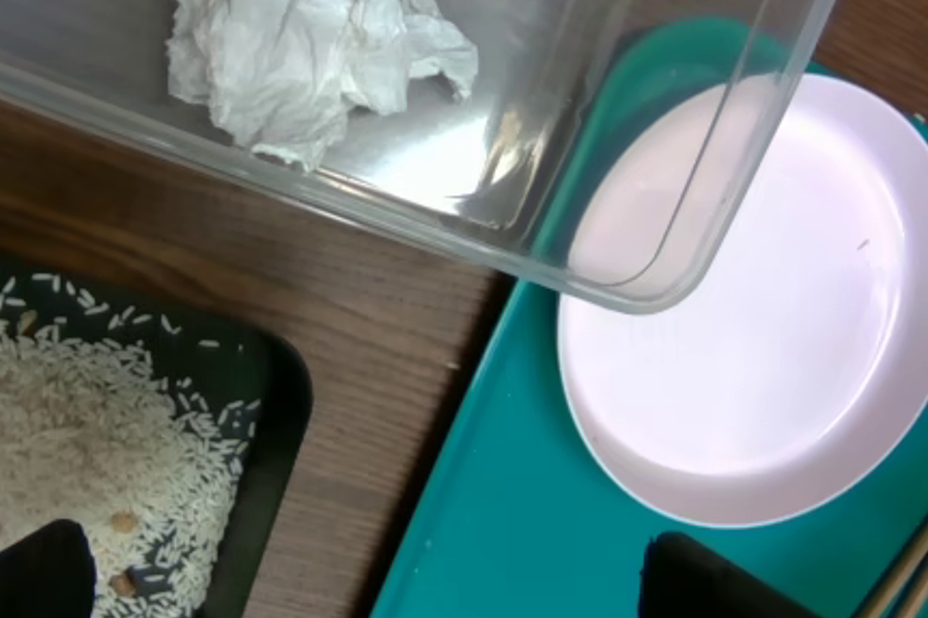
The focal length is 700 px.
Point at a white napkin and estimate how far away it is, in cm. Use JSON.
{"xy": [308, 33], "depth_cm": 21.1}
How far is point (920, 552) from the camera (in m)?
0.344
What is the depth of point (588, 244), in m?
0.262
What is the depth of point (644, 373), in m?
0.295
